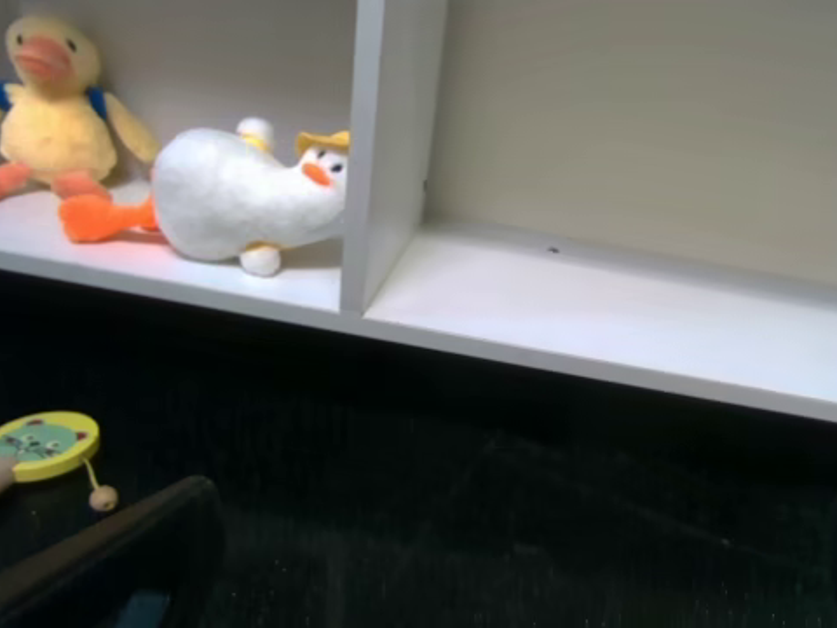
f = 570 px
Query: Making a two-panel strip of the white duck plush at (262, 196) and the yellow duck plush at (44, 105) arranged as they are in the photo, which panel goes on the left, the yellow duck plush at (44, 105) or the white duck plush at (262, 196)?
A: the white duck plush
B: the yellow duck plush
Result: B
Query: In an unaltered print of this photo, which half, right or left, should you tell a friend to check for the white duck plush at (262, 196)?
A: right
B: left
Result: B
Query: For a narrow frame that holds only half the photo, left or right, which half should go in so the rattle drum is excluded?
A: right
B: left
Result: A
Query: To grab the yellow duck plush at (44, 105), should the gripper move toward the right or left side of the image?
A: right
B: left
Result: B
